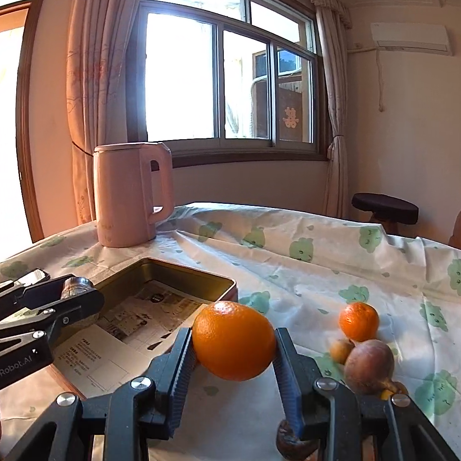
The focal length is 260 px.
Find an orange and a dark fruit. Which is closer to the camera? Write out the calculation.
Orange: at (233, 337), depth ≈ 9.7 cm
Dark fruit: at (370, 363), depth ≈ 17.0 cm
Comparison: 9.7 < 17.0
Closer: orange
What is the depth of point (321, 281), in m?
0.364
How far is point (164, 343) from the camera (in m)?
0.247
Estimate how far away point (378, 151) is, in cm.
197.0
